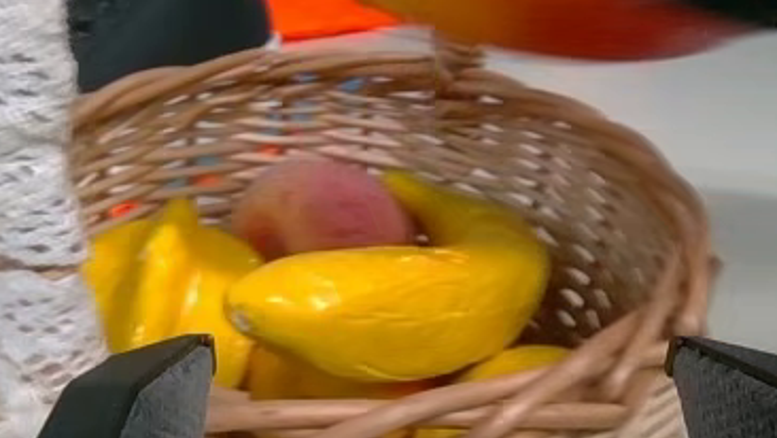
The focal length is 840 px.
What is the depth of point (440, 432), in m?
0.146
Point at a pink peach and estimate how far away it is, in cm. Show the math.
Position in the image: (319, 200)
Edges: (235, 211), (391, 194)
Size in pixels = √((391 − 235)² + (211 − 194)²) = 157 px
Physical size ≈ 5.4 cm
Distance from the camera = focal length × physical size / size in pixels = 840 × 5.4 / 157 = 28.9 cm
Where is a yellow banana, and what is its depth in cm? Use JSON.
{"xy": [387, 309], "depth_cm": 19.8}
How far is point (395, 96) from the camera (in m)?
0.294
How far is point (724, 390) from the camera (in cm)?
9.0
